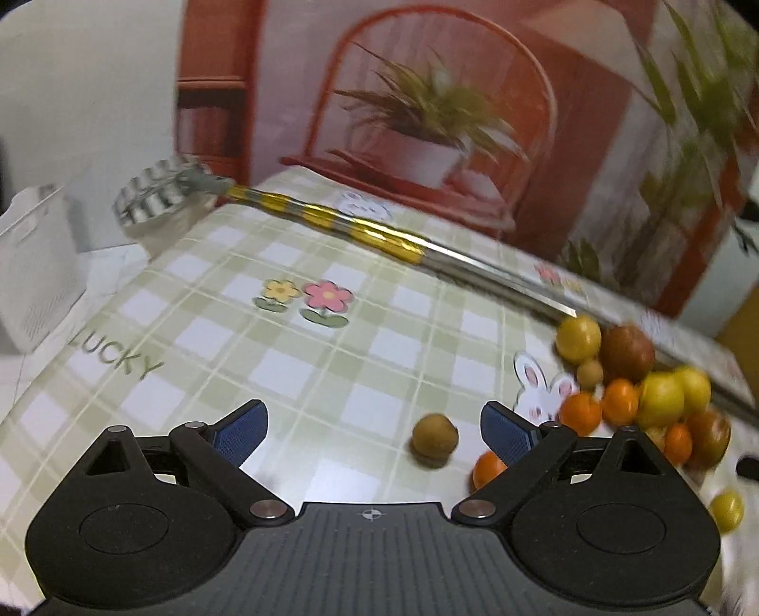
Does the small brown fruit measure less than 1 centimeter from side to side? Answer yes or no.
Answer:
no
Using depth, how far is the small orange near (488, 467) from the small brown fruit near (435, 434)?
Answer:
Looks like 3.7 centimeters.
Camera distance of the small orange?
Answer:
About 17.8 centimeters.
